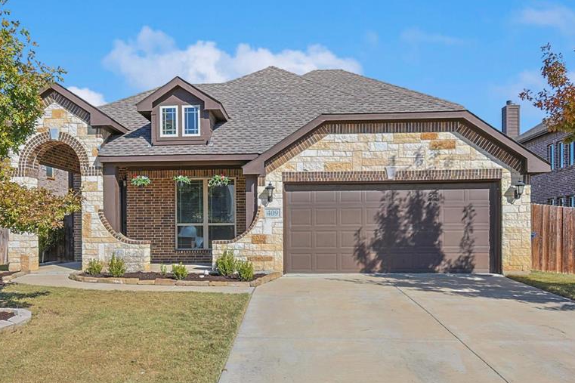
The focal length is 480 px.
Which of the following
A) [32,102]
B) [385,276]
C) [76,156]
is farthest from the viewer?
[76,156]

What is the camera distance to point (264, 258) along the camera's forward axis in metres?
13.0

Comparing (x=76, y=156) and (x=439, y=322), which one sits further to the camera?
(x=76, y=156)

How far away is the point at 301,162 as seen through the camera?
43.5 feet

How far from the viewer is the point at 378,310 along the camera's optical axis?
8.65 m

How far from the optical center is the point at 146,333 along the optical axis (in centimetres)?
666

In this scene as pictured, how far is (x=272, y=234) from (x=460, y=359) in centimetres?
769

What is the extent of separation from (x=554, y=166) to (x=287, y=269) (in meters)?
19.1

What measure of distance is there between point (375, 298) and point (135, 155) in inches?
317

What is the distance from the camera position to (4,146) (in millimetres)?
7609

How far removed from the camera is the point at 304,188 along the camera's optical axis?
13.4 m

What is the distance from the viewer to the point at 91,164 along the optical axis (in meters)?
13.8

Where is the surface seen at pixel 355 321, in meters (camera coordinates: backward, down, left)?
(-7.80, 2.12, -1.10)

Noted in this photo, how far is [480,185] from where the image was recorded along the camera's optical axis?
13.5 meters

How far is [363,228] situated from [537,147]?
1862cm

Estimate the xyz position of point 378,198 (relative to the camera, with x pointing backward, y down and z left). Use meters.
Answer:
(-13.40, 0.19, -2.51)

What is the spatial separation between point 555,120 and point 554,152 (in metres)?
17.8

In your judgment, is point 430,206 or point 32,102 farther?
point 430,206

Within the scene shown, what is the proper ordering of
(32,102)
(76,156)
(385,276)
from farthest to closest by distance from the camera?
(76,156) > (385,276) > (32,102)

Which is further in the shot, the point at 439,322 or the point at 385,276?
the point at 385,276

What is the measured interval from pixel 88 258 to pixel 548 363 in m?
11.5

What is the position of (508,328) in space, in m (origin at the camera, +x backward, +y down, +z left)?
(-7.48, 2.09, -3.37)

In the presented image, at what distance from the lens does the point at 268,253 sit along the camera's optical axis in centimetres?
1307
